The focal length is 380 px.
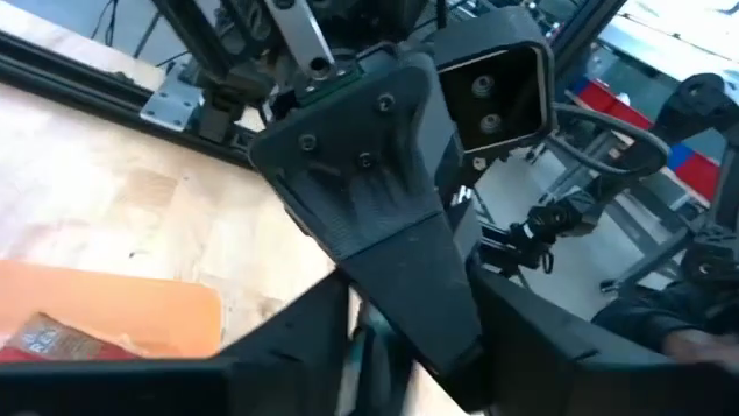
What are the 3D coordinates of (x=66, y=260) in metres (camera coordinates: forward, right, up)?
(0.326, -0.263, -0.046)

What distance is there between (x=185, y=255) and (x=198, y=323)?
121 mm

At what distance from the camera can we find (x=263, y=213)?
1.638ft

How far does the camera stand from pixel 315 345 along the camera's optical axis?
6.6cm

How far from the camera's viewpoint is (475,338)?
91 mm

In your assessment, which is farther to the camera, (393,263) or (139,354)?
(139,354)

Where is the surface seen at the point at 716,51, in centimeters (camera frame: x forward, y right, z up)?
(352.9, 327.8, 147.5)

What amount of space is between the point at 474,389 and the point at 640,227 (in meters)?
4.54

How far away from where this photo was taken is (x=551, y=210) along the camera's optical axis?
74.8 cm

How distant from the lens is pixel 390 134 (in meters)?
0.10

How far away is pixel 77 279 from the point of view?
0.25 m

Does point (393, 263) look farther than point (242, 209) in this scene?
No

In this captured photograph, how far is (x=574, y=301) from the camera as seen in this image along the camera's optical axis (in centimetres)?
282.2

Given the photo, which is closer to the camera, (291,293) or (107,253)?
(107,253)

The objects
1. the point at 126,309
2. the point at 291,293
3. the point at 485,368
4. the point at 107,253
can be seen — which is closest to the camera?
the point at 485,368

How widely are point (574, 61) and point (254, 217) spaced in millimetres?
461

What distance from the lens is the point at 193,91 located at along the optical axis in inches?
22.44

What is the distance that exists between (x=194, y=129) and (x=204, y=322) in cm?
33.4

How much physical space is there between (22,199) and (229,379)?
1.439 ft

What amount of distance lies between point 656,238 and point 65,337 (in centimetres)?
445.3

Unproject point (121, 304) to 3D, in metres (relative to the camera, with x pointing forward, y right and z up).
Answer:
(0.268, -0.177, -0.069)

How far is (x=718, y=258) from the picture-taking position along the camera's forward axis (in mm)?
519

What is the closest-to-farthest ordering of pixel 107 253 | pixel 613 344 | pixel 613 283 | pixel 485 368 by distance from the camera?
pixel 613 344
pixel 485 368
pixel 107 253
pixel 613 283
